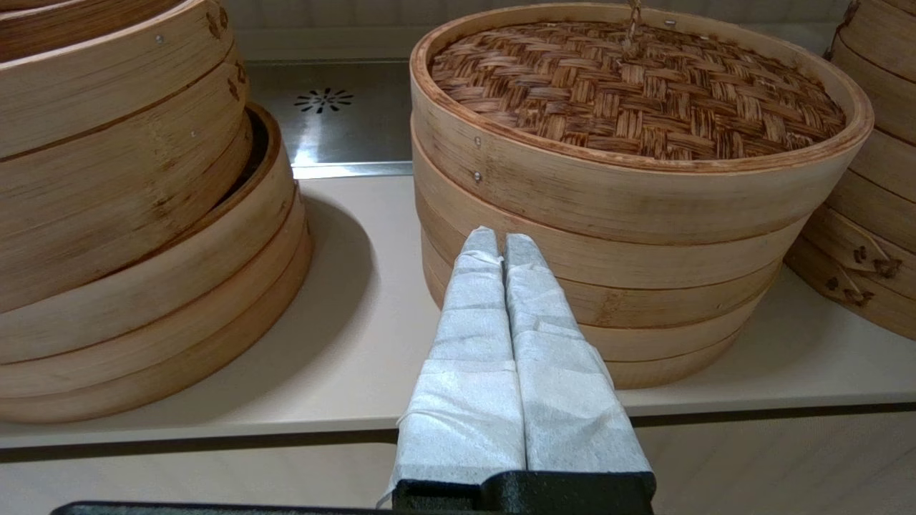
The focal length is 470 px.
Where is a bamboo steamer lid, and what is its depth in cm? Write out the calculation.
Pixel: (633, 89)
Edge pixels: (413, 93), (852, 156)
Size in the image = sqrt((852 - 413)**2 + (156 - 93)**2) = 443 px
Actual size ~ 22.6 cm
Distance from the camera = focal length * actual size / size in the image = 470 * 22.6 / 443 = 24.0 cm
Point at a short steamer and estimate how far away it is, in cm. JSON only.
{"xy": [615, 286], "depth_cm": 25.8}
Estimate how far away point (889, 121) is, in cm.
30.6
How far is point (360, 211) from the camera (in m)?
0.44
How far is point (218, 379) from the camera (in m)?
0.32
